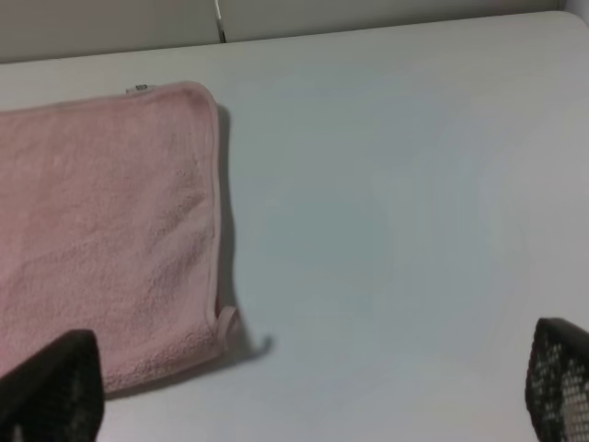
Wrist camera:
- What's the depth to the spot at (x=430, y=209) in inches? Roughly is fine.
= 19
- Depth check: which is nearer the camera, the spot at (x=201, y=366) or the spot at (x=472, y=166)?
= spot at (x=201, y=366)
- distance from camera to the spot at (x=110, y=190) in inches? Roughly is fine.
= 20
- Please tell me the depth of the spot at (x=85, y=300) as seen from the camera. [inches] Roughly is fine.
= 17
- camera to the spot at (x=384, y=100) distance pls
[inches] Roughly is fine.
= 22
- In this picture, how far from the camera is the spot at (x=24, y=290) in inches? Roughly is fine.
= 17
